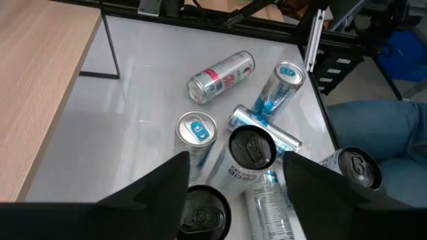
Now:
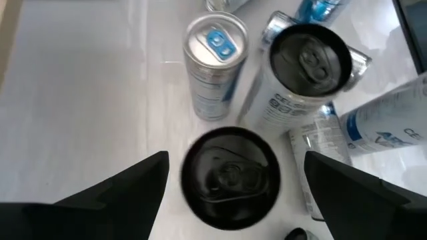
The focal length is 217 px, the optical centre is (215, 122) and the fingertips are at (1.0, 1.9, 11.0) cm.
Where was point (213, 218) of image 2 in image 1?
out of view
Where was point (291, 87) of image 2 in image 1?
[241, 163]
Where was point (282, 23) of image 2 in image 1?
[242, 113]
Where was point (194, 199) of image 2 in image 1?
[178, 231]
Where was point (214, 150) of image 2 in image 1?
[190, 200]
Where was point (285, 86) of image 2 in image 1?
[237, 162]
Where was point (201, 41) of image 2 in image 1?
[187, 127]
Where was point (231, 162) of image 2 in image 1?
[200, 207]
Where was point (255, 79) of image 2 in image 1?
[221, 153]
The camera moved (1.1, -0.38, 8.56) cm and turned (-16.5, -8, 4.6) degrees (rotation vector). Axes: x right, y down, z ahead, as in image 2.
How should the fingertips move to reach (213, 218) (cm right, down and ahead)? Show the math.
Match in image 1: out of view, so can't triangulate
Depth by eye ≈ 11.1 cm
Right of the camera = (x - centre x) × depth / focal length = (213 - 215) × 11.1 / 217 = -0.1 cm
Down from the camera = (y - centre y) × depth / focal length = (218 - 122) × 11.1 / 217 = 4.9 cm
From the fingertips = (right, down, depth) - fingertips = (-0.1, 4.9, 11.1) - (1.0, 1.9, 11.0) = (-1.1, 3.0, 0.1) cm
Between the fingers? no
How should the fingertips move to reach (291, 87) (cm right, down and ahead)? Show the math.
Match in image 1: (241, 163)
Lens distortion: small
With the camera's turn undone = (241, 163) rotated by (16.5, 8, -4.6) degrees = (273, 97)
Shift in x = 273 - 291 = -18 px
Pixels from centre = 273 - 215 = 58 px
Depth = (focal length × move right - pixels from centre × move ahead) / shift = (217 × 1.1 - 58 × 8.56) / (-18) = (238.7 - 496.48) / (-18) = -257.78 / (-18) = 14.3 cm
Right of the camera = (x - centre x) × depth / focal length = (291 - 215) × 14.3 / 217 = 5.0 cm
Down from the camera = (y - centre y) × depth / focal length = (87 - 122) × 14.3 / 217 = -2.3 cm
From the fingertips = (right, down, depth) - fingertips = (5.0, -2.3, 14.3) - (1.0, 1.9, 11.0) = (4.0, -4.2, 3.3) cm
Between the fingers? no
